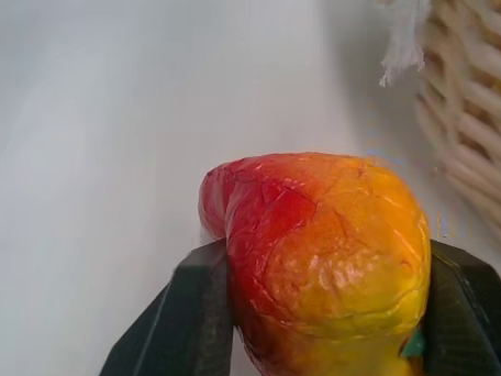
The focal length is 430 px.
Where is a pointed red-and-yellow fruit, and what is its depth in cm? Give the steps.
Location: (324, 275)
Edge pixels: (230, 284), (429, 284)
Apparent size = 429 - 230 = 199 px
Actual size: about 3.6 cm
Depth = focal length * actual size / apparent size = 430 * 3.6 / 199 = 7.8 cm
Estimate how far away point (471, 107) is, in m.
0.12
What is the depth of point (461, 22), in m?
0.11
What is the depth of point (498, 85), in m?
0.10
